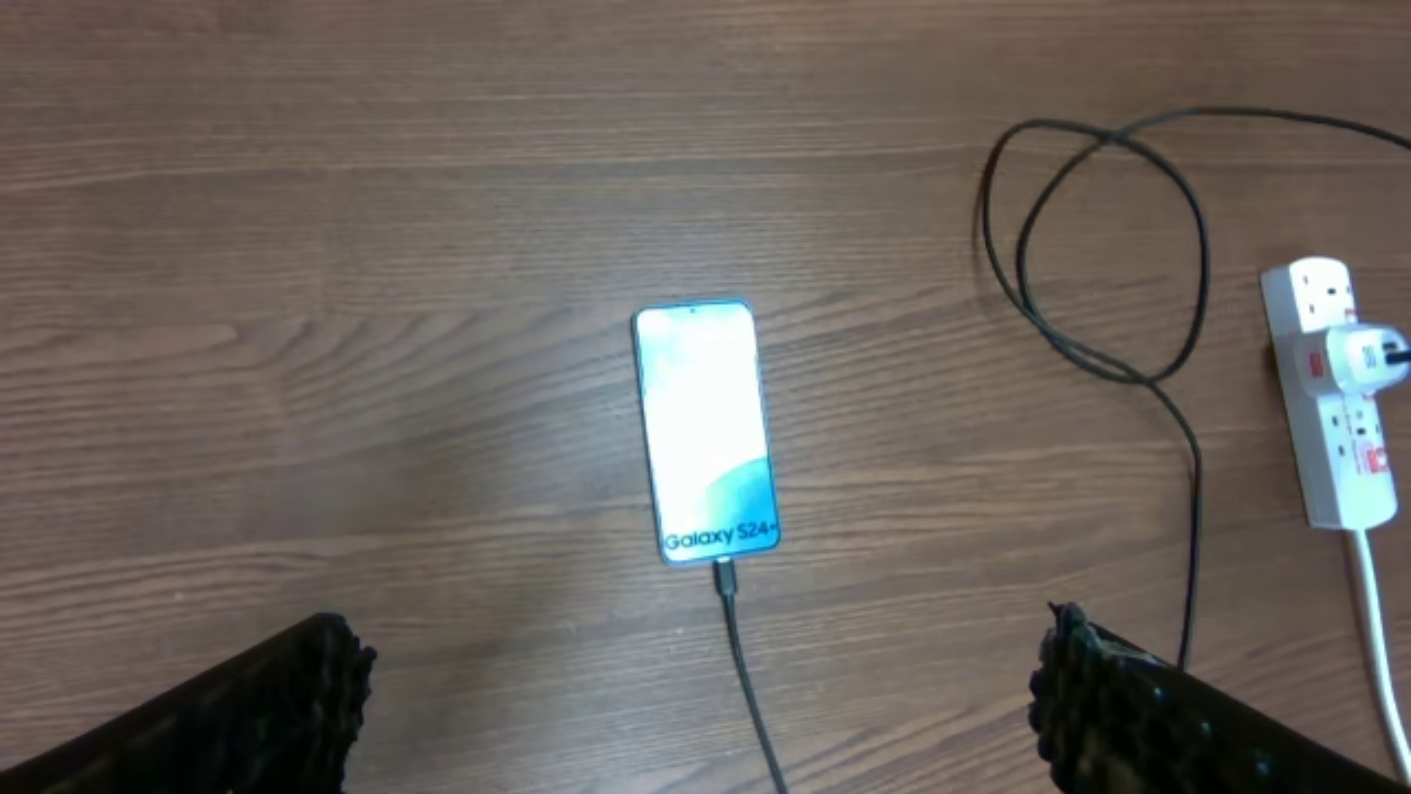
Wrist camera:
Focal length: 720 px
Q1. width check, the phone vs 0.05 meters: is it wider
(yes/no)
A1. yes

Q2. Estimate the actual length of the phone.
A2. 0.157 meters

Q3. What's the spatial distance between the phone near [697, 351] and the socket strip near [1334, 422]?
A3. 0.488 meters

Q4. How much distance separates the camera from the socket strip?
A4. 0.533 meters

